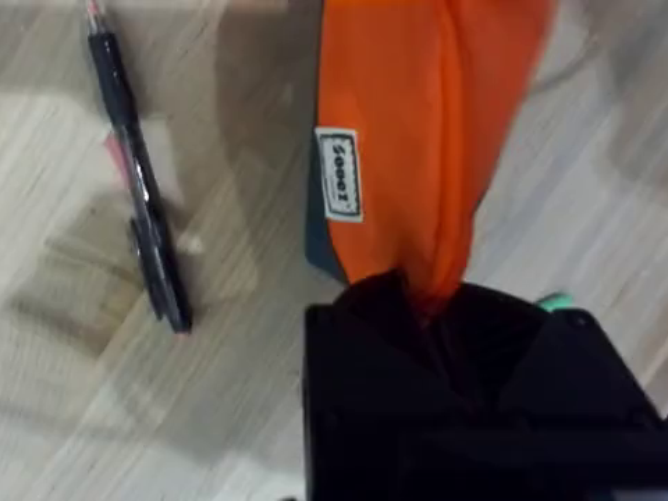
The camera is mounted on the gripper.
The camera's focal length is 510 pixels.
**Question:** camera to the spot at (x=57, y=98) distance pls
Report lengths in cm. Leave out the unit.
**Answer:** 19.7

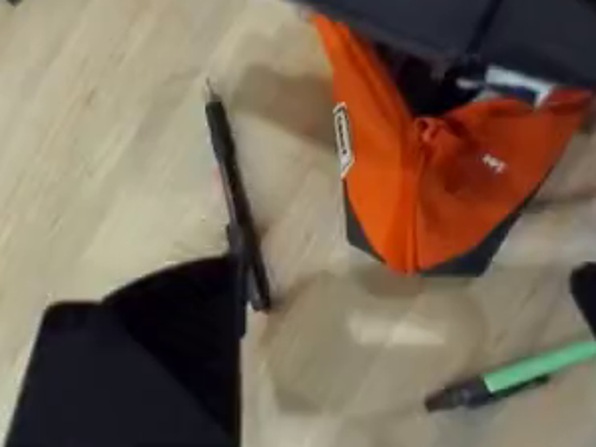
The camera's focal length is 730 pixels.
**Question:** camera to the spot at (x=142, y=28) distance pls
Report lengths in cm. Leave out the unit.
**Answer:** 46.0

